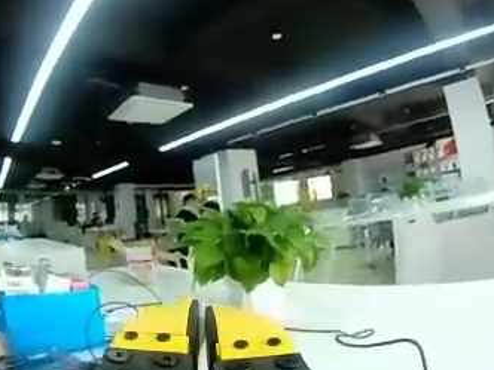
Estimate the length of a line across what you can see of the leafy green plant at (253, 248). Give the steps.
Actual size ~ 20.9 cm
Opposite edges: (242, 200), (262, 283)
Size in the image = sqrt((262 - 242)**2 + (283 - 200)**2) = 85 px
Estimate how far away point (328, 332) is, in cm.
56.7
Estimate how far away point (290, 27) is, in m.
2.938
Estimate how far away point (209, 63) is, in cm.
351.5
